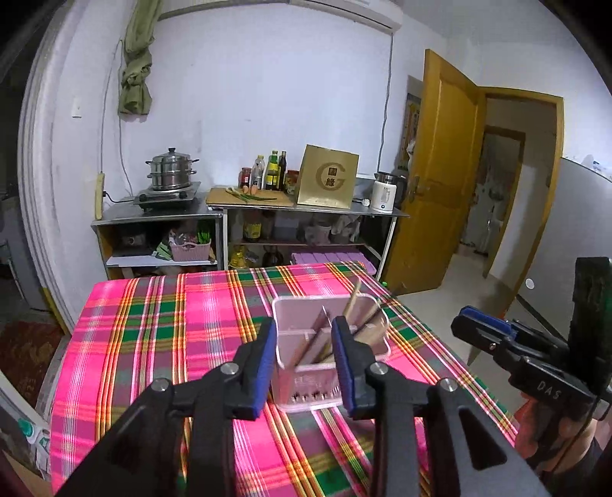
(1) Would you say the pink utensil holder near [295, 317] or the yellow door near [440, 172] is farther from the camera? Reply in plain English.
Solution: The yellow door is deeper.
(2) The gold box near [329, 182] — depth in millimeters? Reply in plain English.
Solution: 1159 mm, roughly.
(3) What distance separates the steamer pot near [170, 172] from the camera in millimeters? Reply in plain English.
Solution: It's about 1016 mm away.
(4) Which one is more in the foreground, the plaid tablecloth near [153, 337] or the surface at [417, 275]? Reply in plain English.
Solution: the plaid tablecloth near [153, 337]
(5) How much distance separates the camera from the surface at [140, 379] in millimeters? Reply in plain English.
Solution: 276 mm.
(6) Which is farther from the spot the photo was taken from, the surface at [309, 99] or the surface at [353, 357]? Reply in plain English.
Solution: The surface at [309, 99] is further away.
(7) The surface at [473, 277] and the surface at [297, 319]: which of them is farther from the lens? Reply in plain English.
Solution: I think the surface at [473, 277].
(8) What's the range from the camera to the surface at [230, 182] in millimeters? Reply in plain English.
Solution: Somewhere near 1434 mm.
